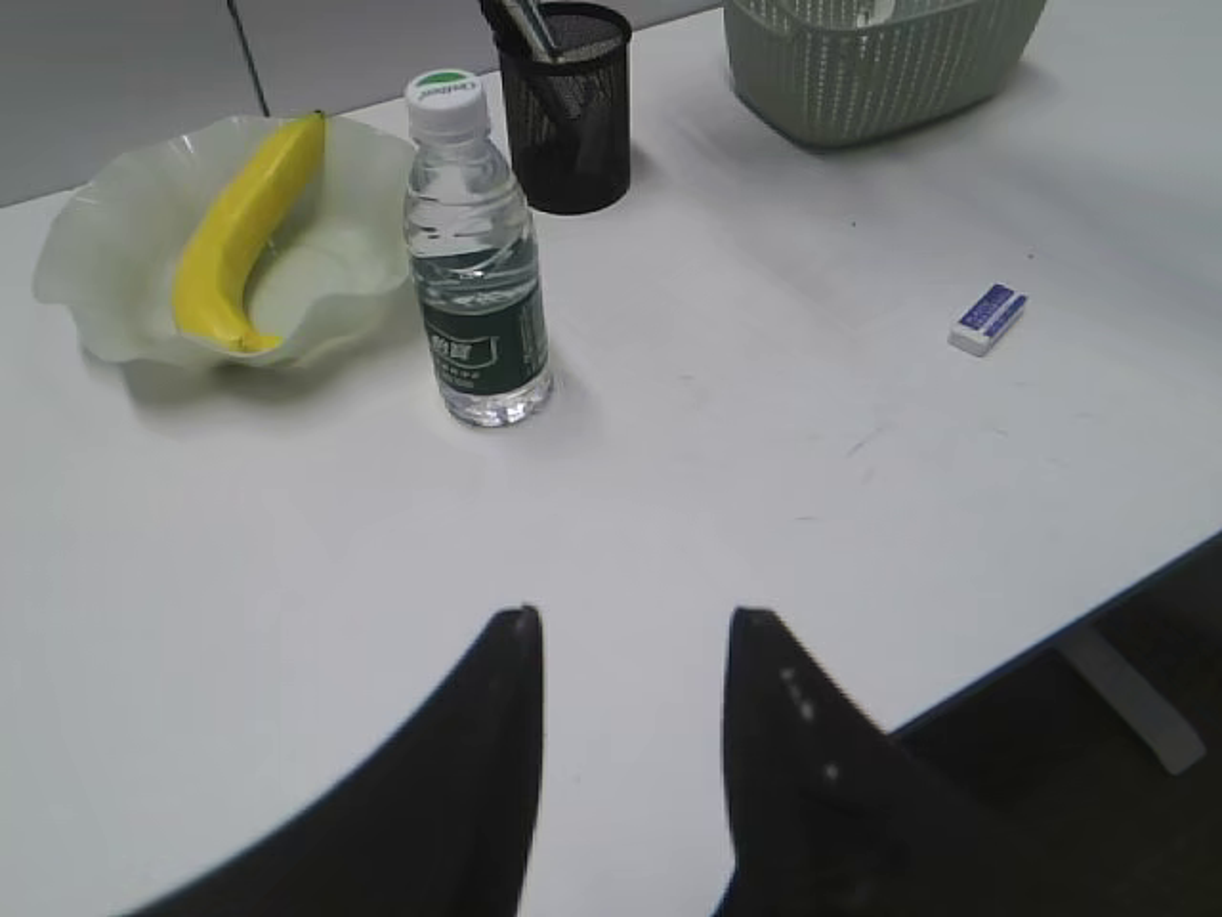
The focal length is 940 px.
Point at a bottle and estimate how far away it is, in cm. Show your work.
Position in the image: (468, 228)
Edges: (414, 258), (534, 235)
Apparent size = sqrt((534 - 414)^2 + (258 - 235)^2) = 122 px
Actual size: about 5.4 cm
Depth = focal length * actual size / apparent size = 940 * 5.4 / 122 = 41.6 cm
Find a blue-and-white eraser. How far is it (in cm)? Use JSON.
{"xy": [982, 325], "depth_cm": 50.5}
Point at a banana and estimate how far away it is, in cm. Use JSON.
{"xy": [252, 205], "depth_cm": 54.7}
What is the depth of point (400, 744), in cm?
8.5
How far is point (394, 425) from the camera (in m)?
0.48
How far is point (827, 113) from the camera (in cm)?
61.6
